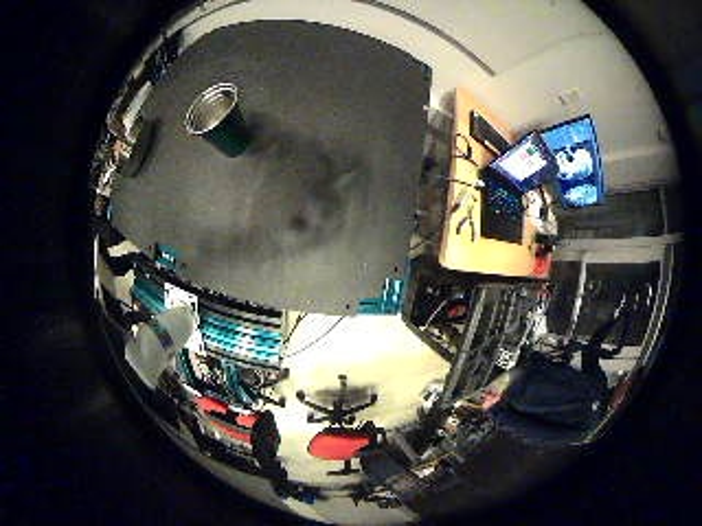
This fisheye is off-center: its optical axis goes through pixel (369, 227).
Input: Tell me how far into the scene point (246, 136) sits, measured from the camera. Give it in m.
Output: 0.256 meters
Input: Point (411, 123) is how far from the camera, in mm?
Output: 445 millimeters
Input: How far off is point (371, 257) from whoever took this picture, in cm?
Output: 36.1 centimeters
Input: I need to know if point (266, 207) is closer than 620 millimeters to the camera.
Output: yes
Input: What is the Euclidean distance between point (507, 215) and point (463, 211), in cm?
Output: 31.0 centimeters
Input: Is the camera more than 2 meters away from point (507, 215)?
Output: no
